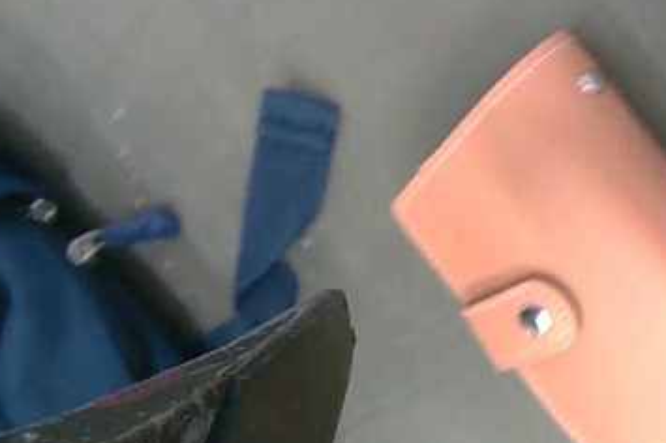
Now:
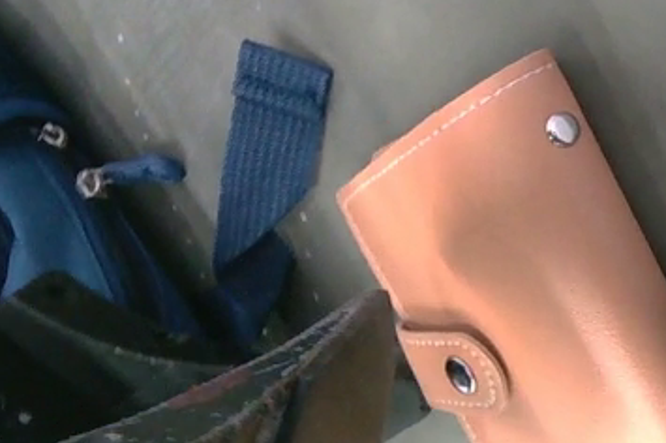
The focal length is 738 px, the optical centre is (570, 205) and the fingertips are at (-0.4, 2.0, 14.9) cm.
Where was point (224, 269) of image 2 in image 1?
[242, 296]
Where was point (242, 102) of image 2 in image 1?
[263, 140]
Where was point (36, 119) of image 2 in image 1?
[25, 197]
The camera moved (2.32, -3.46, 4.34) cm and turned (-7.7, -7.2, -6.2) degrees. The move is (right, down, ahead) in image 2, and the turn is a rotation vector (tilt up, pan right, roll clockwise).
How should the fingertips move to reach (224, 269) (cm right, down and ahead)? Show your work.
Match in image 1: (242, 296)
Lens distortion: small
Without the rotation = (242, 296) rotated by (7.7, 7.2, 6.2) degrees = (347, 165)
Disparity in x = 347 - 224 = 123 px
Pixels from centre = 347 - 570 = -223 px
Depth = (focal length * move right - pixels from centre * move ahead) / disparity = (738 * 2.32 - (-223) * 4.34) / 123 = (1712.16 - (-967.82)) / 123 = 2679.98 / 123 = 21.8 cm
Right of the camera = (x - centre x) * depth / focal length = (224 - 570) * 21.8 / 738 = -10.2 cm
Down from the camera = (y - centre y) * depth / focal length = (269 - 205) * 21.8 / 738 = 1.9 cm
From the fingertips = (right, down, depth) - fingertips = (-10.2, 1.9, 21.8) - (-0.4, 2.0, 14.9) = (-9.8, -0.1, 6.9) cm
Between the fingers? no
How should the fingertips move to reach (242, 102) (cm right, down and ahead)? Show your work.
Match in image 1: (263, 140)
Lens distortion: small
Without the rotation = (263, 140) rotated by (7.7, 7.2, 6.2) degrees = (375, 16)
Disparity in x = 375 - 242 = 133 px
Pixels from centre = 375 - 570 = -195 px
Depth = (focal length * move right - pixels from centre * move ahead) / disparity = (738 * 2.32 - (-195) * 4.34) / 133 = (1712.16 - (-846.3)) / 133 = 2558.46 / 133 = 19.2 cm
Right of the camera = (x - centre x) * depth / focal length = (242 - 570) * 19.2 / 738 = -8.5 cm
Down from the camera = (y - centre y) * depth / focal length = (102 - 205) * 19.2 / 738 = -2.7 cm
From the fingertips = (right, down, depth) - fingertips = (-8.5, -2.7, 19.2) - (-0.4, 2.0, 14.9) = (-8.1, -4.7, 4.3) cm
Between the fingers? no
